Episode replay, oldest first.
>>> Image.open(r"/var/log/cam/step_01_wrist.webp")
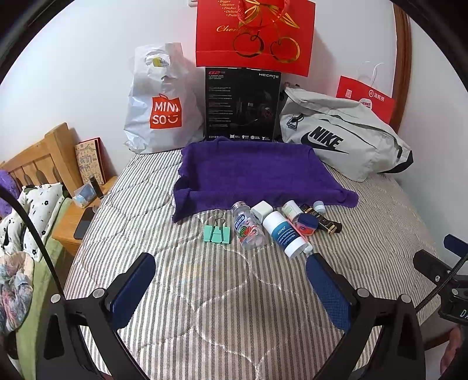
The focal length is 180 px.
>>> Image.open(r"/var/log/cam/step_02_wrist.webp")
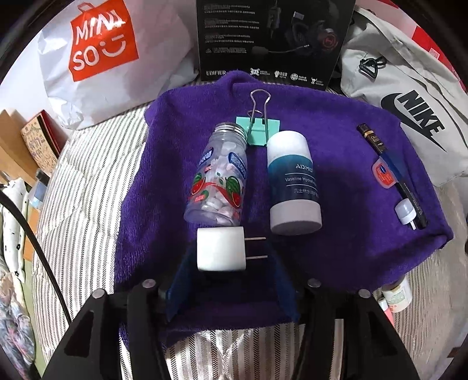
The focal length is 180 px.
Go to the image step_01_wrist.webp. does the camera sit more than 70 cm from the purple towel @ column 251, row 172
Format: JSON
{"result": false}
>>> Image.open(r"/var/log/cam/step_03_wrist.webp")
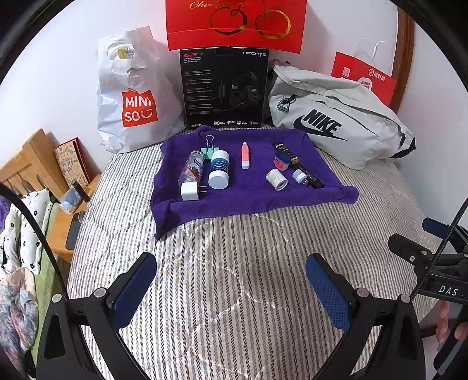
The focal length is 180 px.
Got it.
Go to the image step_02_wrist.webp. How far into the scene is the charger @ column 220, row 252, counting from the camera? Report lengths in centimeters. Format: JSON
{"result_cm": 10.0}
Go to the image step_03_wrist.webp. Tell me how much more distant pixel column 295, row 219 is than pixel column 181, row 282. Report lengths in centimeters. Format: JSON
{"result_cm": 6.5}
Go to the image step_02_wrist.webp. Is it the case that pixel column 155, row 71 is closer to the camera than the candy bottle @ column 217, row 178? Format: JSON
{"result": false}
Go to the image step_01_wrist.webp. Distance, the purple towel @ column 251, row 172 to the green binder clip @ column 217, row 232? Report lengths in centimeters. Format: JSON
{"result_cm": 19.1}
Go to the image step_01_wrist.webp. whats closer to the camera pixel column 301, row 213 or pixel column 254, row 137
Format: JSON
{"result": "pixel column 301, row 213"}
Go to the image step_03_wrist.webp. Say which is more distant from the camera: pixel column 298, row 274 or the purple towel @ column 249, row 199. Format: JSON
{"result": "purple towel @ column 249, row 199"}
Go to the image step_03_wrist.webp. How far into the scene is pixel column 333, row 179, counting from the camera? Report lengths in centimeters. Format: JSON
{"result_cm": 31.0}
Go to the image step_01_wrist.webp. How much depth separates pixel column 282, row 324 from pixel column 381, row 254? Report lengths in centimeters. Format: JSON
{"result_cm": 6.5}
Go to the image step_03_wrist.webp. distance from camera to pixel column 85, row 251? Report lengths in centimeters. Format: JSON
{"result_cm": 25.0}
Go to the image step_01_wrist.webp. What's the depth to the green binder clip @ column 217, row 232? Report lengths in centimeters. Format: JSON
{"result_cm": 28.1}
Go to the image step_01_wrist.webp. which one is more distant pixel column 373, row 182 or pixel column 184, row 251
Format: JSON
{"result": "pixel column 373, row 182"}
